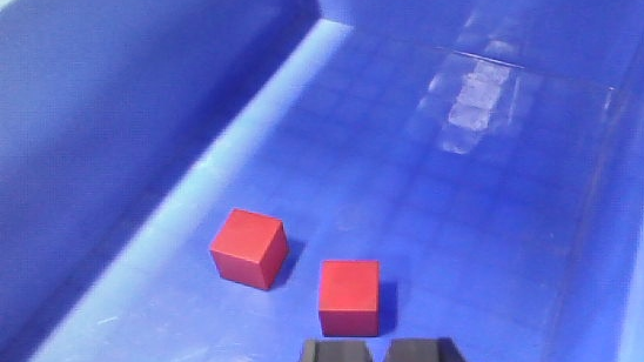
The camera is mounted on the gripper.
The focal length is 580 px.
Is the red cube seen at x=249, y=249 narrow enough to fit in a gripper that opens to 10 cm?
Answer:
yes
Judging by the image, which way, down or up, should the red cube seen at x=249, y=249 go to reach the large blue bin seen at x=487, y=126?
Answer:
up
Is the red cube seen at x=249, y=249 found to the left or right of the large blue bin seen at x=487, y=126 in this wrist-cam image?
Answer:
left
